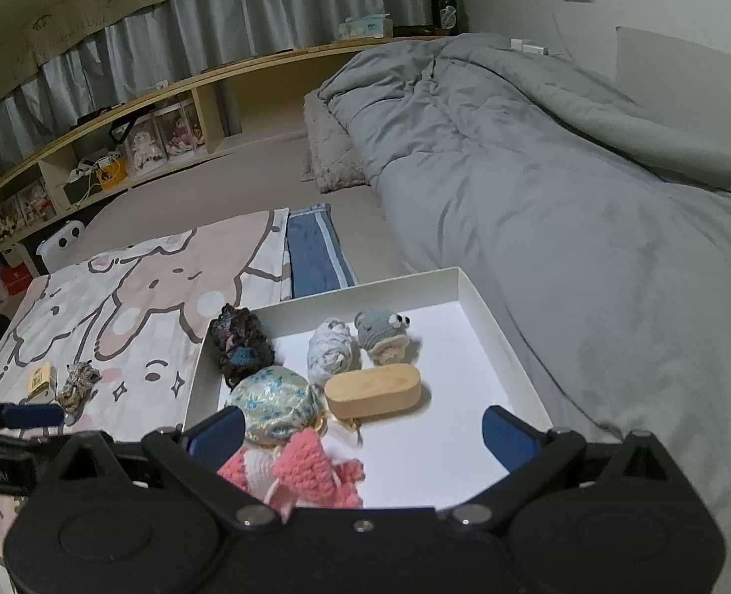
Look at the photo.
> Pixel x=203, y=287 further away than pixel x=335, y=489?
Yes
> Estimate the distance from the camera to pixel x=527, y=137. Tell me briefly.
Somewhere near 53.2 cm.
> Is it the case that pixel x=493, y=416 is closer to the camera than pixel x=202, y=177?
Yes
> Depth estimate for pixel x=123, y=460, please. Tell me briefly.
Around 7.0 cm.
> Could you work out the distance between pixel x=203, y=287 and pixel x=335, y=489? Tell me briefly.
~41.6 cm
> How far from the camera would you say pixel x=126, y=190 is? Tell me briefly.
About 110.8 cm.
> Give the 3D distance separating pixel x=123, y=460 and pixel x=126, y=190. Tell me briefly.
Around 139.2 cm, point to point.
